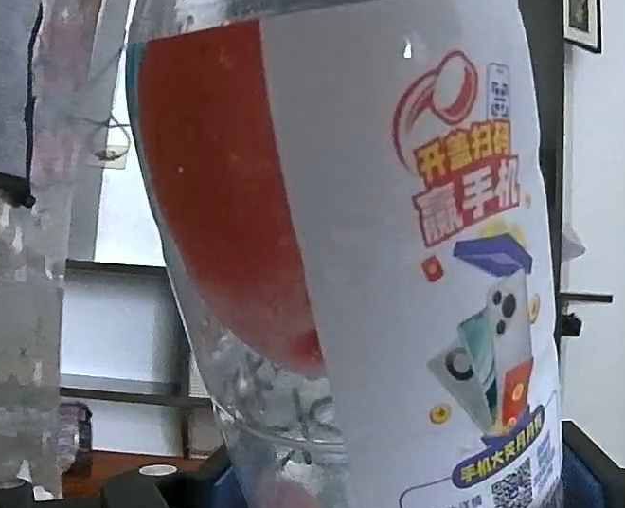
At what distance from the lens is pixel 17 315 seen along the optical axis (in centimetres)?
45.7

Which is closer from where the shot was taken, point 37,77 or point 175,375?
point 37,77

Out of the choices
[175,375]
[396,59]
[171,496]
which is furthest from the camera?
[175,375]

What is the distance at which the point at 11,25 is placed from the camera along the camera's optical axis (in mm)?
380

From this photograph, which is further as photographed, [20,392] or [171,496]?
[20,392]

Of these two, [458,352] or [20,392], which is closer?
[458,352]

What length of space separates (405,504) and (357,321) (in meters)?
0.026

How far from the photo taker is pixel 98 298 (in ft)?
7.027

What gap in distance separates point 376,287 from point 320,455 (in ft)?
0.078

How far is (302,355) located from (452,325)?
0.017 metres

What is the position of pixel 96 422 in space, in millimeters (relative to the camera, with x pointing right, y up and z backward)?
(-716, -539, -2194)

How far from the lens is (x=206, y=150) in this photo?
76 mm

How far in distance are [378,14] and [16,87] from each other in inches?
15.60

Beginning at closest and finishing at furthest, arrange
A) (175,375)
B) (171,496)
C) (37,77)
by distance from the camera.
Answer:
(171,496) < (37,77) < (175,375)

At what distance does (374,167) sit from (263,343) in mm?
24

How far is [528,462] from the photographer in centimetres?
8.9

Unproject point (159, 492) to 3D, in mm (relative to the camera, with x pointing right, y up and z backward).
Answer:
(-21, -32, -91)

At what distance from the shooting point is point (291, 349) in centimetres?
8.0

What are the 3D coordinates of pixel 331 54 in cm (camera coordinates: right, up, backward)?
(0.2, 2.0, -7.0)

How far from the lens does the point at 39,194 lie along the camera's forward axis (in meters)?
0.492

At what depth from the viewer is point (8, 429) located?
1.436 ft

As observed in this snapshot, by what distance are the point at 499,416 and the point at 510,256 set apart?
2.0 cm

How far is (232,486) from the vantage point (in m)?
0.102
